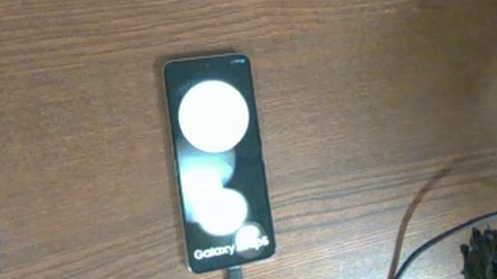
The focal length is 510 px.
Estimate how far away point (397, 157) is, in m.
0.447
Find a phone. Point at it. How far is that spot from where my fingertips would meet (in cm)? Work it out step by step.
Where the fingertips would meet: at (236, 253), depth ~ 9.5 cm
Phone: at (210, 80), depth ~ 40.7 cm
Ahead = object depth - fingertip depth = 40.7 - 9.5 = 31.2 cm
Right of the fingertips ~ -2.3 cm
Down from the fingertips ~ -2.8 cm
Total distance = sqrt(ahead**2 + right**2 + down**2) = sqrt(31.2**2 + (-2.3)**2 + (-2.8)**2) = 31.4 cm
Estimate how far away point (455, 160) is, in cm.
46.1
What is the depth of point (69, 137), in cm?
38.3
